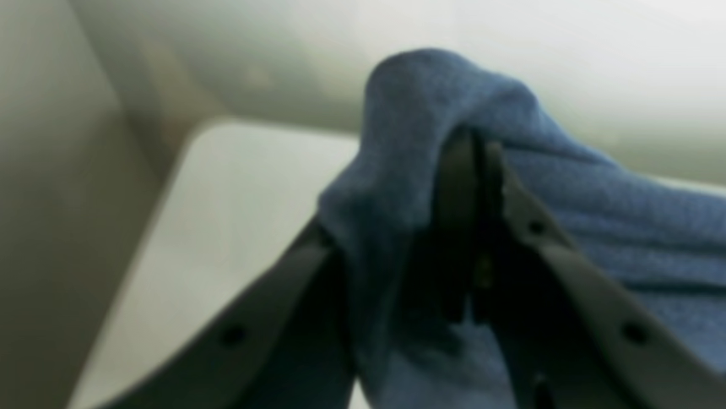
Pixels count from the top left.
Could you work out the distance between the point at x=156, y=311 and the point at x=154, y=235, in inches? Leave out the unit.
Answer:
3.5
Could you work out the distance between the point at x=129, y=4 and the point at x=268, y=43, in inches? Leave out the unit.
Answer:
7.0
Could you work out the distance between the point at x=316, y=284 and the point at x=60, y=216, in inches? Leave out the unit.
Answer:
27.7
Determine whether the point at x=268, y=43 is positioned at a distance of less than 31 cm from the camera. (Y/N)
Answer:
N
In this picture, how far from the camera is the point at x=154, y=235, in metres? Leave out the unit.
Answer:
0.550
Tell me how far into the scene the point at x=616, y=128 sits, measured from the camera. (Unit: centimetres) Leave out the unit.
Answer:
59.4
